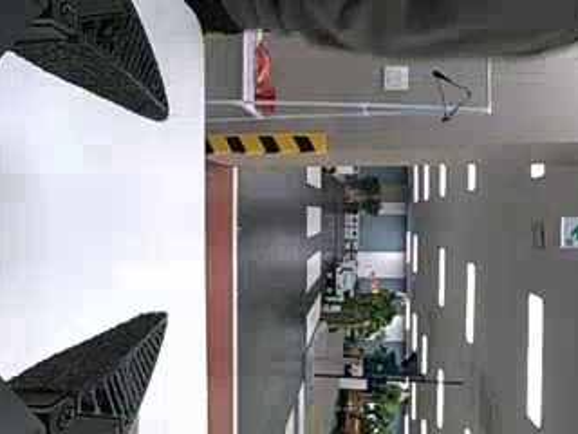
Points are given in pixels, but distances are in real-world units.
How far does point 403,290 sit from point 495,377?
4.53 metres

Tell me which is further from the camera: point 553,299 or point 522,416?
point 522,416

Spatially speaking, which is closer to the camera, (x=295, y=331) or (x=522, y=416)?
(x=522, y=416)

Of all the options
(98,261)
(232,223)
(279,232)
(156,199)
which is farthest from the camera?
(279,232)

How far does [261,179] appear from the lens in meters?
3.84

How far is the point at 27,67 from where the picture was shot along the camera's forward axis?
0.27 metres

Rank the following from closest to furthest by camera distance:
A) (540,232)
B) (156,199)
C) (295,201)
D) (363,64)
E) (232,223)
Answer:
1. (156,199)
2. (363,64)
3. (232,223)
4. (540,232)
5. (295,201)

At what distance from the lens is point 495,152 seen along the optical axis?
2.15 meters

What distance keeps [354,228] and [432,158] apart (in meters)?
7.42

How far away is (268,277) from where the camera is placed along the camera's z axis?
4.12 metres

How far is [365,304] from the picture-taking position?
29.052 ft

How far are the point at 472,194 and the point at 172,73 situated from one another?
20.995ft

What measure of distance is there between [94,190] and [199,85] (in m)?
0.24

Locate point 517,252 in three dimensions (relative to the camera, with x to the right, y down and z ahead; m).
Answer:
(2.581, 0.399, 4.199)

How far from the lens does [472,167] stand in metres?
6.02

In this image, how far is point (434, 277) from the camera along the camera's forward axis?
8958mm

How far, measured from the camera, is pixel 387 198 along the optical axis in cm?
947.7

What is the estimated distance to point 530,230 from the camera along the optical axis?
3.84 meters

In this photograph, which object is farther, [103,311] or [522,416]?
[522,416]

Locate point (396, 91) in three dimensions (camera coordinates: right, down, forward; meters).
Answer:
(0.561, -0.653, 1.989)

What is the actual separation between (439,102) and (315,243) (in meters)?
5.66

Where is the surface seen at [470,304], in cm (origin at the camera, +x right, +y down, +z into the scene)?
(289.2, 139.6, 599.2)

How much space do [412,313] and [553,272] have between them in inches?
245.24
